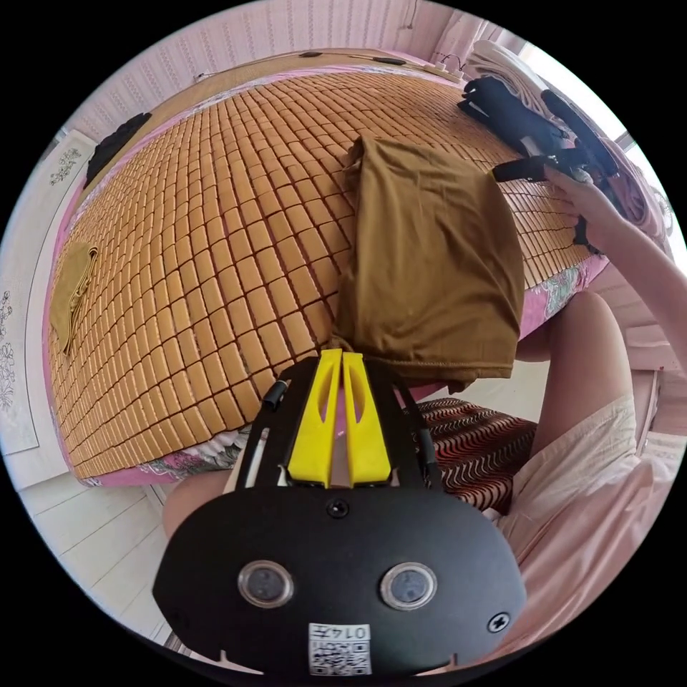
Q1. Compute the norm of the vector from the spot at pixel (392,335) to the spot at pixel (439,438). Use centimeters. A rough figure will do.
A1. 38 cm

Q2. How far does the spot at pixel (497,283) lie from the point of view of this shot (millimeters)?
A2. 212 mm

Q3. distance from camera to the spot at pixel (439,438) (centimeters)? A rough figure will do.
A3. 44 cm

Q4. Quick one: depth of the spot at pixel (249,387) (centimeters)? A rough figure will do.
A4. 20 cm

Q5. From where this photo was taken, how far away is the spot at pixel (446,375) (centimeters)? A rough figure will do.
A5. 21 cm

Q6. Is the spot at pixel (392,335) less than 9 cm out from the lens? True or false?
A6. false

